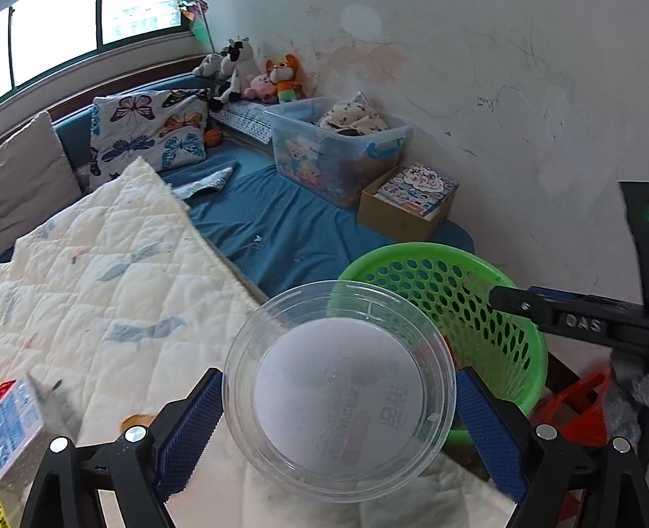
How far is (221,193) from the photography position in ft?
3.195

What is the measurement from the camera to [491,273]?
0.376 m

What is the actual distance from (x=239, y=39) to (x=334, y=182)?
1.029 meters

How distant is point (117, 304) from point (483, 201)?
935mm

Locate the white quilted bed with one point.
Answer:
(91,287)

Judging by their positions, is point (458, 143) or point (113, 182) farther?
point (458, 143)

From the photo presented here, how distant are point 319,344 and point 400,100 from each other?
3.252ft

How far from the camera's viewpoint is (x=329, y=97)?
1100mm

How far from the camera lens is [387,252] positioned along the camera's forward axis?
389mm

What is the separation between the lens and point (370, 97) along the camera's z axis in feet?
3.182

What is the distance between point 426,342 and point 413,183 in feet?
2.813

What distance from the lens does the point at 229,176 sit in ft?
3.471

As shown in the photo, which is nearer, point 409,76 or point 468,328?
point 468,328

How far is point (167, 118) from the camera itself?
1155 millimetres

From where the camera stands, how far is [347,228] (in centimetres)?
86.1

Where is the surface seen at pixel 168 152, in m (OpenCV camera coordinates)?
(-0.673, -0.489, 1.134)

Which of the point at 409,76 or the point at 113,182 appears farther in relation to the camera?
the point at 409,76

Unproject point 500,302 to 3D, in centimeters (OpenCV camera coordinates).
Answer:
(12.8, 2.7, 19.6)

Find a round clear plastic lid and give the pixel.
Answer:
(339, 398)
